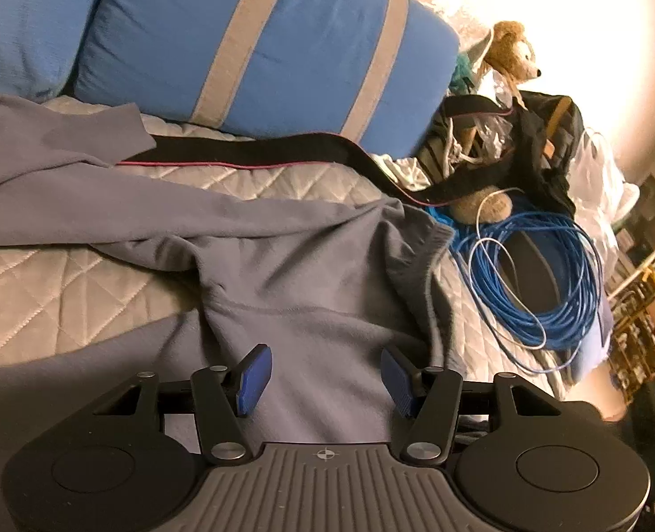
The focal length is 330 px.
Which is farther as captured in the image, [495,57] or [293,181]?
[495,57]

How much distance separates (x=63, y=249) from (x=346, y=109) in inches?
16.14

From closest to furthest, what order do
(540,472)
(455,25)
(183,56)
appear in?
(540,472)
(183,56)
(455,25)

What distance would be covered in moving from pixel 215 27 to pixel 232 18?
0.023m

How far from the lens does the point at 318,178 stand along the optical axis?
0.411m

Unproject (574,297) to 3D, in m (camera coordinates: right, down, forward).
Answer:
(0.446, 0.053, 0.473)

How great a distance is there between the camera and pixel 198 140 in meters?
0.343

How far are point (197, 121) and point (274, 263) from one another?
232 mm

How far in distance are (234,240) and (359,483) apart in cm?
24.1

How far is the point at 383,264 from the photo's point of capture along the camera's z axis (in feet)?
1.155

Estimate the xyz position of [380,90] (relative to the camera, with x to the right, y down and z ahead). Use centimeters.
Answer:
(8.3, -27.3, 45.9)

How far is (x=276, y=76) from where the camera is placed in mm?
372

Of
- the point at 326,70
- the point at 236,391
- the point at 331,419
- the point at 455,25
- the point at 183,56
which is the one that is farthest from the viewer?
the point at 455,25

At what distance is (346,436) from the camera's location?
0.202 meters

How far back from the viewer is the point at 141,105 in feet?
1.038

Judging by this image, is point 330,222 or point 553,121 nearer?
point 330,222

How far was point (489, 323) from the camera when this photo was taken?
446 millimetres

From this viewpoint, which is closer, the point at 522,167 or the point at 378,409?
the point at 378,409

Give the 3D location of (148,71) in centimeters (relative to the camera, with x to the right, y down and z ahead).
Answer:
(-20.5, -22.7, 29.2)

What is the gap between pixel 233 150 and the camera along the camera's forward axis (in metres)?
0.365

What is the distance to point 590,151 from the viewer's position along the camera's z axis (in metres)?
0.750

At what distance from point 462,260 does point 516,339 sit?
16.4 cm

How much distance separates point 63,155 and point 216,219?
0.510 ft
